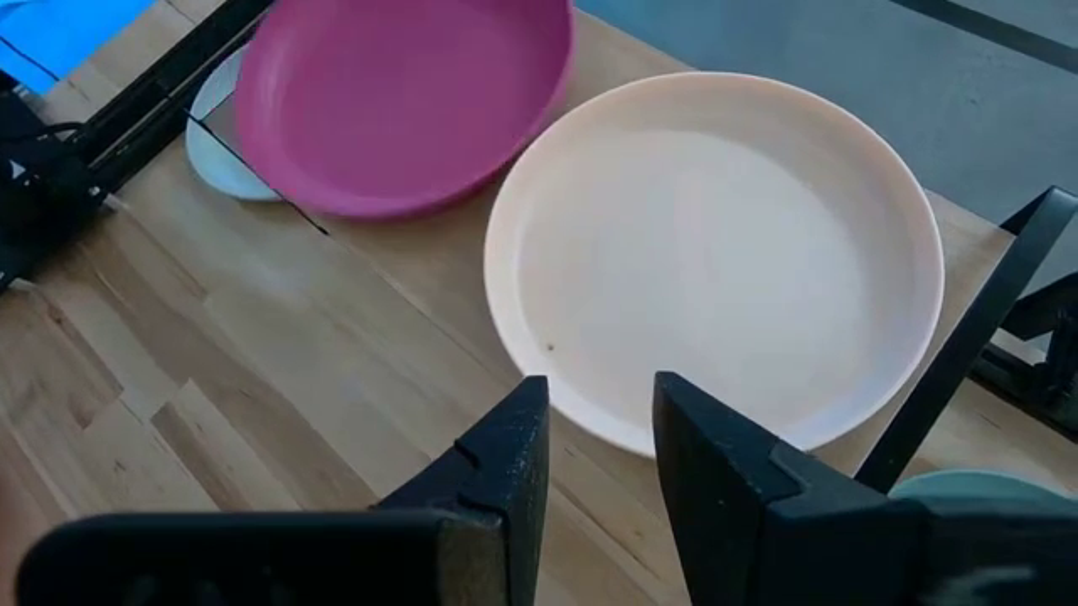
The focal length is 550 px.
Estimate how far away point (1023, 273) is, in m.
0.208
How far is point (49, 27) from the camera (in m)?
0.628
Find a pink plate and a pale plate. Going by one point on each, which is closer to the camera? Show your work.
Pink plate: pixel (398, 91), depth ≈ 31.5 cm
Pale plate: pixel (716, 251), depth ≈ 26.0 cm
Comparison: 26.0 < 31.5
Closer to the camera: pale plate
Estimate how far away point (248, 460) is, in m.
0.414
